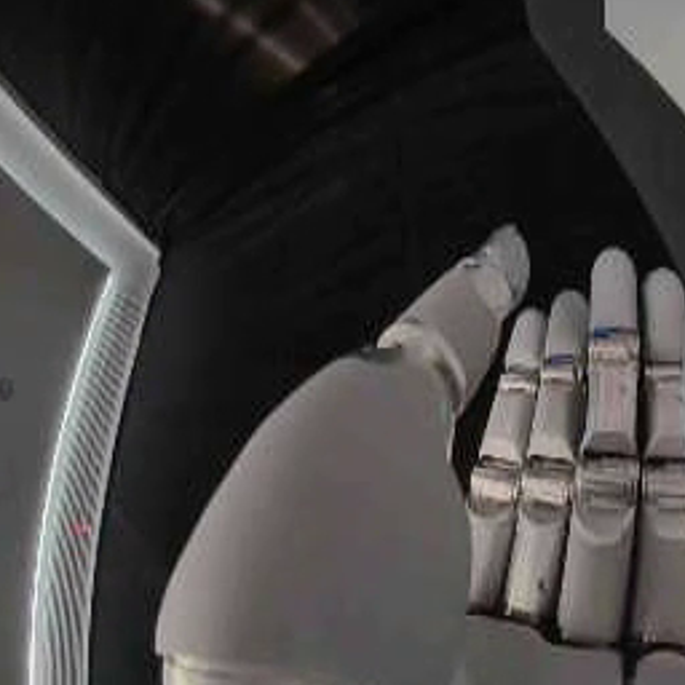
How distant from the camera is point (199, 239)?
174.4 cm

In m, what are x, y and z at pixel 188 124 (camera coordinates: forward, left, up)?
(1.400, 0.662, 0.726)

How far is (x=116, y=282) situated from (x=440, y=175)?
1.525 m

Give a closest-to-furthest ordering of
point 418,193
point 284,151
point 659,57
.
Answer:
1. point 659,57
2. point 418,193
3. point 284,151

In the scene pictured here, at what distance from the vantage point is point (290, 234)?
1.369 meters

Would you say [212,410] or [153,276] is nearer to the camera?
[212,410]

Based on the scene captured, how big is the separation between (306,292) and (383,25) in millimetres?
824

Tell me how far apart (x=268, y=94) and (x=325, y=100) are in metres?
0.222

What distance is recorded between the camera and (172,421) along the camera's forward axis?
1399 millimetres

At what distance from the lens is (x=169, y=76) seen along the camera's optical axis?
1228 mm

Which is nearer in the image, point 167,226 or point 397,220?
point 397,220

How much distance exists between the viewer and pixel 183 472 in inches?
50.19

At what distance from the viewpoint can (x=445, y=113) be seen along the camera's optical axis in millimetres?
1184

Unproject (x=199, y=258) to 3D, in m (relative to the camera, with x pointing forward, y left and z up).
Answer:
(1.680, 0.681, 0.324)

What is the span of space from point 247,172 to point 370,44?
710 millimetres

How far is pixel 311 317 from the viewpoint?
45.41 inches

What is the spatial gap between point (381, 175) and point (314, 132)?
1.470 feet

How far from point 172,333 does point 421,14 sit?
1.435 m

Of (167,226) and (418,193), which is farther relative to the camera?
(167,226)

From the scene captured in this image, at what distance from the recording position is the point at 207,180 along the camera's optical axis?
5.314 feet

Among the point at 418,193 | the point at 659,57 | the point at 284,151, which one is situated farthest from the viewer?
the point at 284,151

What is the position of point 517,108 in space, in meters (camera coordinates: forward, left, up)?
(1.006, -0.530, 0.631)

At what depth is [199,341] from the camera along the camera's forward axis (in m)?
1.458
